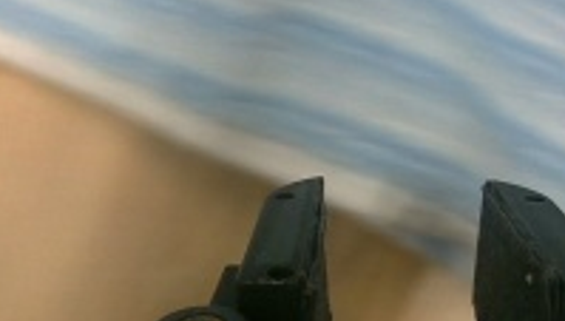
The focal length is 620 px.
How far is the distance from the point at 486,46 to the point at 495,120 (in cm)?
1.9

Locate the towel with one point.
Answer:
(384, 29)

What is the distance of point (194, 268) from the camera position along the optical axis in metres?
0.167

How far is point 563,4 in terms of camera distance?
0.519ft

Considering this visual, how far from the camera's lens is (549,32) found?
158 mm

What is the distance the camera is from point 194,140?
0.549ft

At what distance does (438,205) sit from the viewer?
0.161 metres

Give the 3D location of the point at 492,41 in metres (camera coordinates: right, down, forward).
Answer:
(0.055, -0.031, 0.160)

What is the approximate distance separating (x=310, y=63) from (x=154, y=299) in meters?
0.076

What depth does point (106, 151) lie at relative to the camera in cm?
17.0

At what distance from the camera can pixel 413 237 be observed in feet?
0.528

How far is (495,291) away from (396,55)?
3.34 inches

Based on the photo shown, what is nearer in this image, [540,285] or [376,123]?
[540,285]

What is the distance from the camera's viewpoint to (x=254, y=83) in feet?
0.545

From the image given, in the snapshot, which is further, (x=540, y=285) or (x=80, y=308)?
(x=80, y=308)

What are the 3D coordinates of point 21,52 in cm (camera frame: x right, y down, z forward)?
(-6.8, -2.8, 17.3)

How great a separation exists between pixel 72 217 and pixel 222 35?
0.063 m
